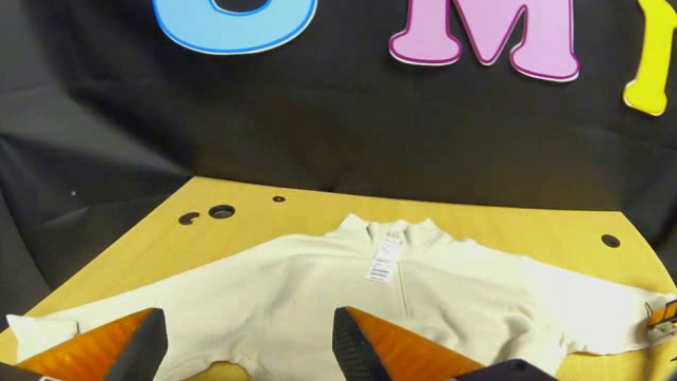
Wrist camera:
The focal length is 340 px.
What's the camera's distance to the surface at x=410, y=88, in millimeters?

542

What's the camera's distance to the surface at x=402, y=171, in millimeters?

660

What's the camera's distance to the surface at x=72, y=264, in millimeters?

633

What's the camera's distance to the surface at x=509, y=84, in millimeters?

512

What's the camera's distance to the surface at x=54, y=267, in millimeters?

593

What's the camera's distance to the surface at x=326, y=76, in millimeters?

542

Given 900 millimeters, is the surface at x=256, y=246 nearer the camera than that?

Yes

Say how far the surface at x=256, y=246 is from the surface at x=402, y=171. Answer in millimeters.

321

